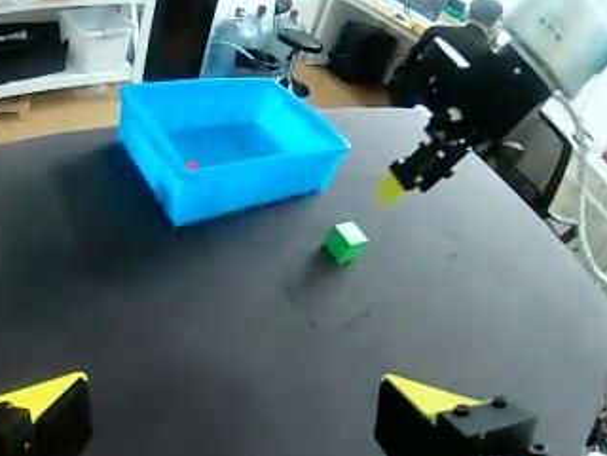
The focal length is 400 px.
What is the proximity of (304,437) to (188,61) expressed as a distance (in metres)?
2.155

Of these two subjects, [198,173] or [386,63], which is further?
[386,63]

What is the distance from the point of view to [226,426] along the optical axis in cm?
25.9

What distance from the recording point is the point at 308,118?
0.503 m

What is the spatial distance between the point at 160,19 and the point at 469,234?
5.975ft

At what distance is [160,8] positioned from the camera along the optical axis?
1.673 m

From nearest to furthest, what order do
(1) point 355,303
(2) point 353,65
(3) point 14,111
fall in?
1. (1) point 355,303
2. (3) point 14,111
3. (2) point 353,65

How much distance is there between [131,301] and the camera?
30.0 centimetres

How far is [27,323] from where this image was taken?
24.5 cm

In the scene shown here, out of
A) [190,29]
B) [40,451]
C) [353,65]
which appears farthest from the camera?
[353,65]

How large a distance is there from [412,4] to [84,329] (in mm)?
3253

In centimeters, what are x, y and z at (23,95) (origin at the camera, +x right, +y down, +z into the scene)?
(-126.5, -63.3, 144.3)

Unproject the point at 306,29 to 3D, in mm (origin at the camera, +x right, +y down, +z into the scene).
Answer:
(68, -1447, 2682)

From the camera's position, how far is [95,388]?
238 mm

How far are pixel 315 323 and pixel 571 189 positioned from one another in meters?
1.745

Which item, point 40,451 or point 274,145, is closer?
point 40,451

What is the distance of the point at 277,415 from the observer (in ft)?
0.920

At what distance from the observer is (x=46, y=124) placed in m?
1.442

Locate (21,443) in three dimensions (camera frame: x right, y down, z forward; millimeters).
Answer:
(-54, 44, 56)

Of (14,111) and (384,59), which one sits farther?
(384,59)

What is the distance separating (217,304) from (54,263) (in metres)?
0.148

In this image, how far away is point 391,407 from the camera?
102 millimetres

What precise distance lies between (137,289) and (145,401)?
0.100 m
